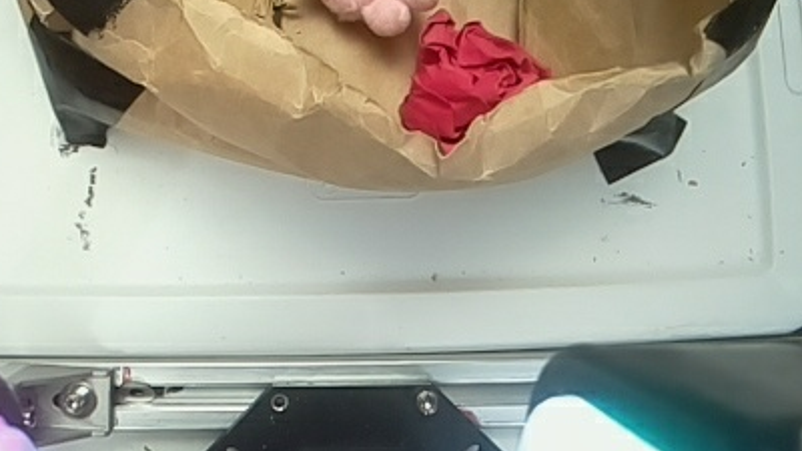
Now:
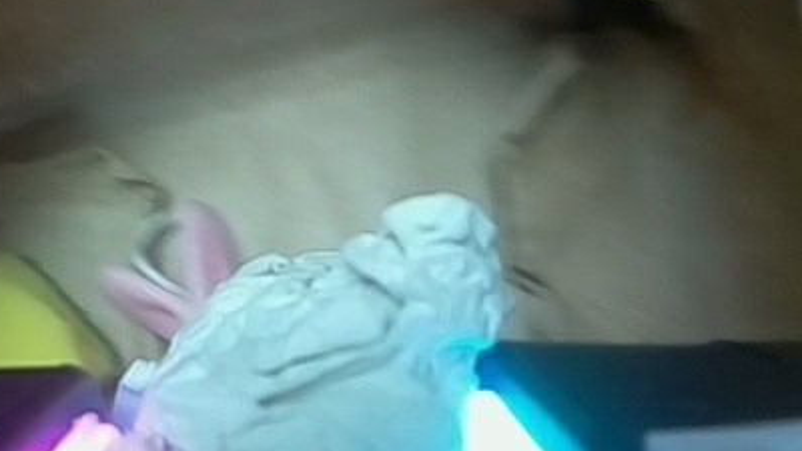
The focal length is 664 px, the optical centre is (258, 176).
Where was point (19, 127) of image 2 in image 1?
out of view
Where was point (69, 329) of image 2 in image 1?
out of view
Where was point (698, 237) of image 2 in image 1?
out of view
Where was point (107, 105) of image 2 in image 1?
out of view
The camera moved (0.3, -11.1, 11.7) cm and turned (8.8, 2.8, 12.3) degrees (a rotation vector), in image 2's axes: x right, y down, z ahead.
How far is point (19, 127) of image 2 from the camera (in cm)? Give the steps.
Same point in image 1: out of view, so can't triangulate
Estimated depth: about 20.4 cm
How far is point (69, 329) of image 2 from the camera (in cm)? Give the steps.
Same point in image 1: out of view, so can't triangulate
Estimated depth: about 16.5 cm
